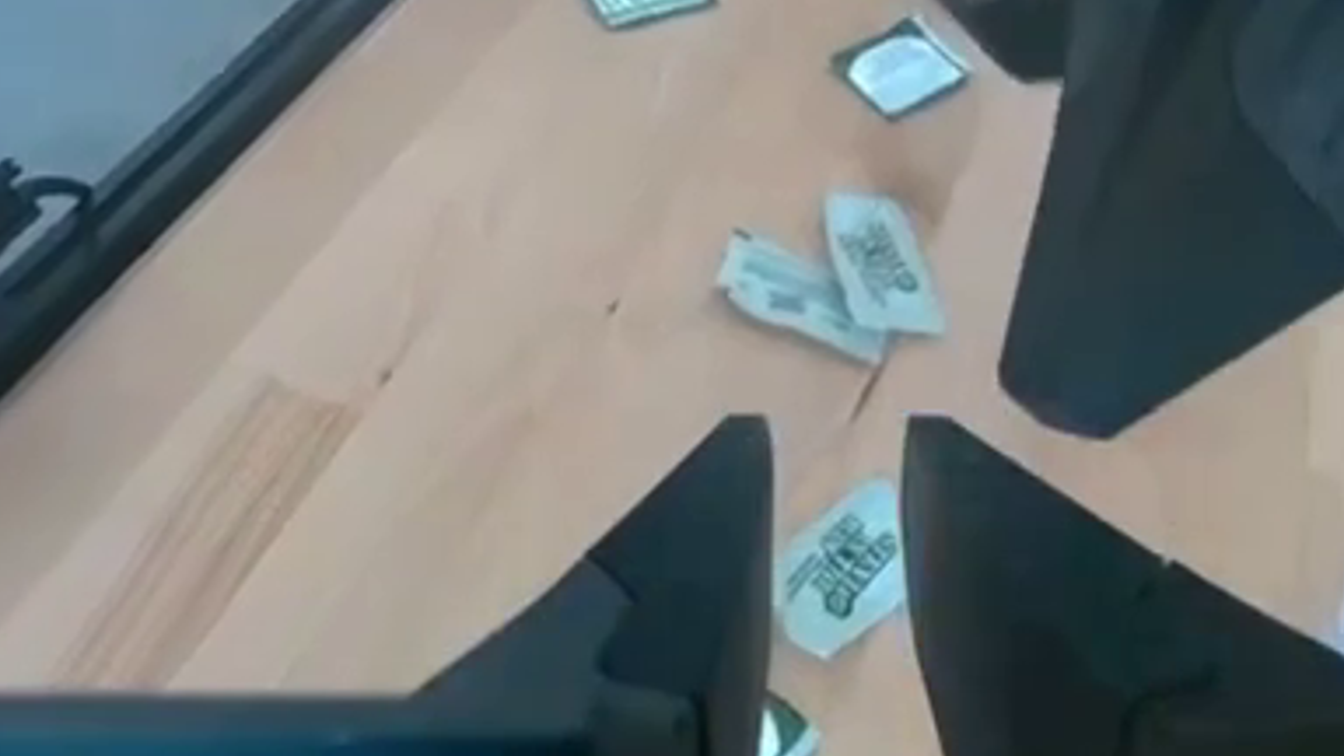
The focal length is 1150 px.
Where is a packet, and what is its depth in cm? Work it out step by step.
Location: (841, 554)
Endpoints: (834, 504), (844, 644)
Span in pixels = √((844 − 834)² + (644 − 504)²) = 140 px
Actual span ≈ 4.2 cm
Distance = focal length × actual span ÷ span in pixels = 1150 × 4.2 ÷ 140 = 34.5 cm
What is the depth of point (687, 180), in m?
0.418
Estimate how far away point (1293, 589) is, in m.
0.351
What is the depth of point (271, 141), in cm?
40.0
